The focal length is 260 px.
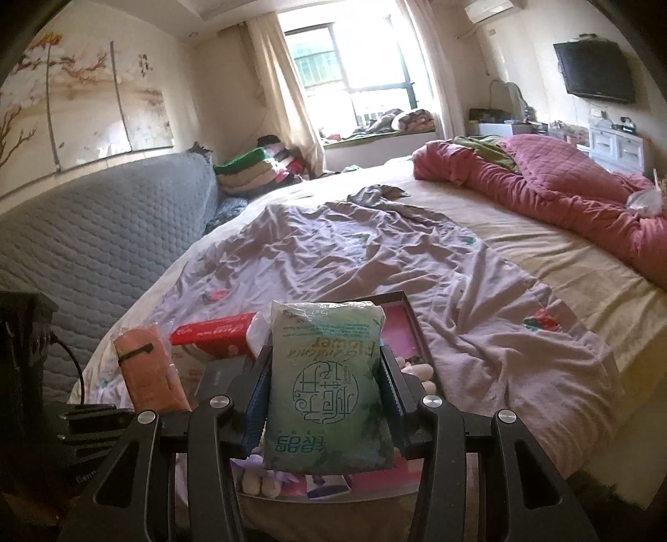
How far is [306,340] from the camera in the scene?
0.098 metres

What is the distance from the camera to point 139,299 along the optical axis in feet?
2.546

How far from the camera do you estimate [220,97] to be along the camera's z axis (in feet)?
7.171

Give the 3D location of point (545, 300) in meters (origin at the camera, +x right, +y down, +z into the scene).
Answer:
(0.348, 0.025, 0.303)

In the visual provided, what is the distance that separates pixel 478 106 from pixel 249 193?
9.733 feet

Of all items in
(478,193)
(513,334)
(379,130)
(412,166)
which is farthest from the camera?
(379,130)

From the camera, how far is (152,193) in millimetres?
1025

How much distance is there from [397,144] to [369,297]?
290.8 centimetres

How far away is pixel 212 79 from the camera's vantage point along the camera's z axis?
203.5 centimetres

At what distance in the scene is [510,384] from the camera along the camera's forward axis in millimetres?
232

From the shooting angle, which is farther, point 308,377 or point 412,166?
point 412,166

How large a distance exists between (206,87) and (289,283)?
3028 mm

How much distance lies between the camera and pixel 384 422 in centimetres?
8.9

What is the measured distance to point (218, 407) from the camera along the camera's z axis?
7.3cm

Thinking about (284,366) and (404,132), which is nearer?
(284,366)

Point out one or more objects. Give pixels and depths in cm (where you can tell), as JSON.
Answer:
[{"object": "green tissue pack", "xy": [325, 384], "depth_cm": 9.1}, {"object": "window", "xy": [354, 58]}]

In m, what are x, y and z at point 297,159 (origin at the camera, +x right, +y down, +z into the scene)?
(-0.330, -1.316, 2.446)

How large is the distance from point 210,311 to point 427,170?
107.2cm
